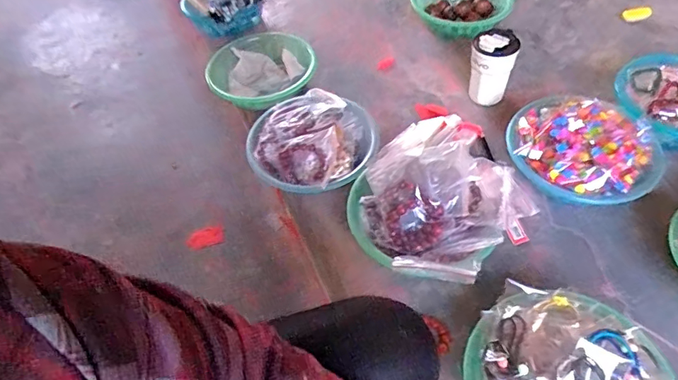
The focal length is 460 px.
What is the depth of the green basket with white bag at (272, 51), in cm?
103.0
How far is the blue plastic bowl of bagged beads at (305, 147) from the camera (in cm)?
85.0
